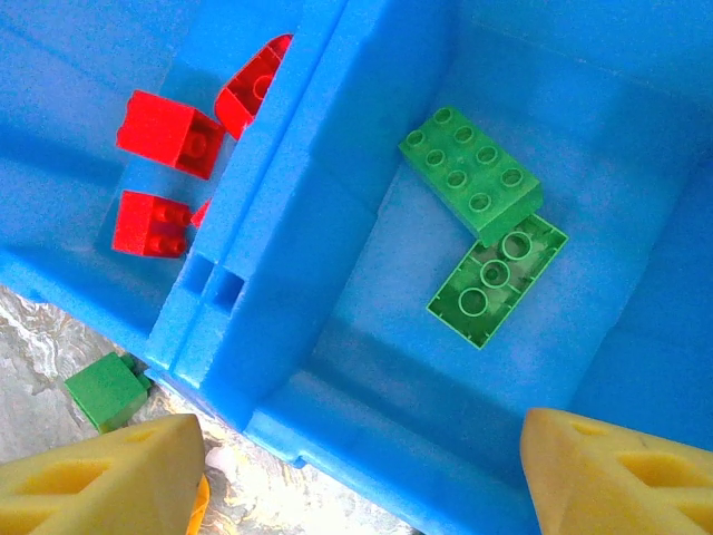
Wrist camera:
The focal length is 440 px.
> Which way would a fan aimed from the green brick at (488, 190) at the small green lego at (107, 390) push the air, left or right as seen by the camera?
Left
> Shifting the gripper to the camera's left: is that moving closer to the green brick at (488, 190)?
No
